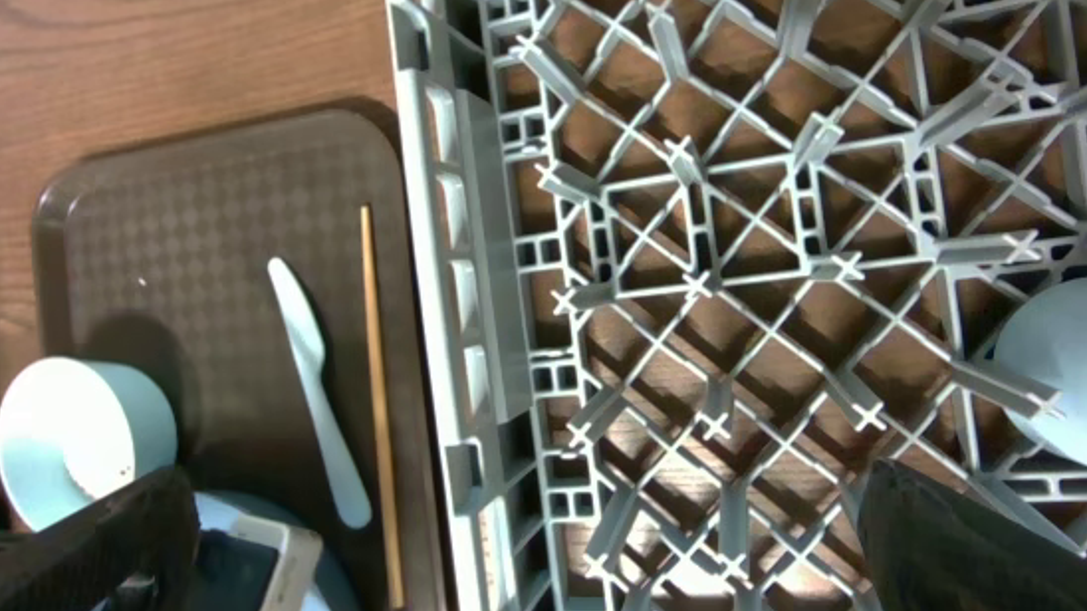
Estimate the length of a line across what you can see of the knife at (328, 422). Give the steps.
Actual span ≈ 17.0 cm
Edge pixels: (282, 260), (359, 527)
Apparent span = √((359 - 282)² + (527 - 260)²) = 278 px
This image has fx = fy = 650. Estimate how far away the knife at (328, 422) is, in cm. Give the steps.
Distance = focal length · actual span / apparent span = 650 · 17.0 / 278 = 39.7 cm
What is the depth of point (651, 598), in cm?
32.2
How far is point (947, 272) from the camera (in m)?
0.283
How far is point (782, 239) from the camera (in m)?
0.299
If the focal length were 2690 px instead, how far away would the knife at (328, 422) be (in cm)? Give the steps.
Distance = focal length · actual span / apparent span = 2690 · 17.0 / 278 = 164.5 cm
